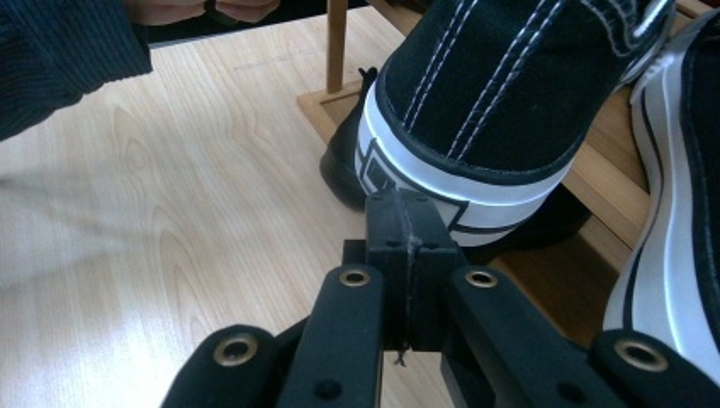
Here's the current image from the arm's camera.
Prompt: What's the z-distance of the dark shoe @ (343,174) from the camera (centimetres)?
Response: 32.6

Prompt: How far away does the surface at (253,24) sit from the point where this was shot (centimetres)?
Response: 53.9

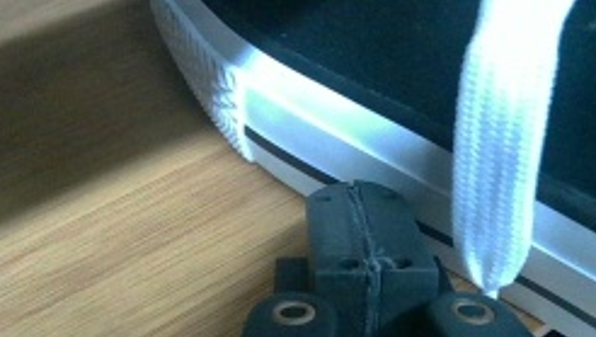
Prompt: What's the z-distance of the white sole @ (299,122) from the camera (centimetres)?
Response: 10.0

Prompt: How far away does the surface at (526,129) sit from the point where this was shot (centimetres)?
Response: 7.3

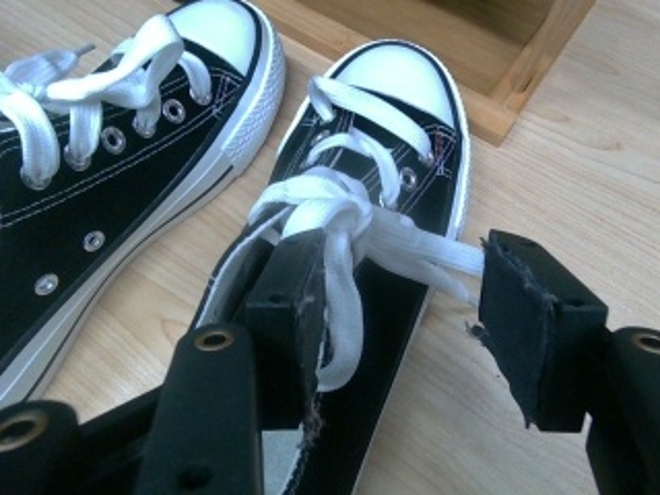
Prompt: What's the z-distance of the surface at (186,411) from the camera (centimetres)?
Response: 5.9

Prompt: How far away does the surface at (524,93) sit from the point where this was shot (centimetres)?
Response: 25.6

